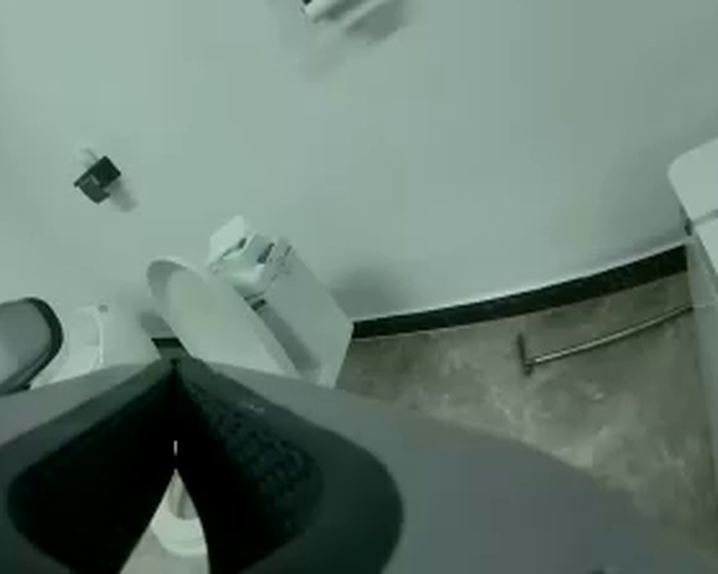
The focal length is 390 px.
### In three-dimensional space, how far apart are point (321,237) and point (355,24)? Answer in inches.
Looks like 25.1 inches.

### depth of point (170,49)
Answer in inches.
The depth is 32.0 inches.

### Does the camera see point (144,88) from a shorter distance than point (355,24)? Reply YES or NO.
NO

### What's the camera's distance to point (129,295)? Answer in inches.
Looks like 75.5 inches.

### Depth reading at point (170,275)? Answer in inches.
Roughly 32.9 inches from the viewpoint.

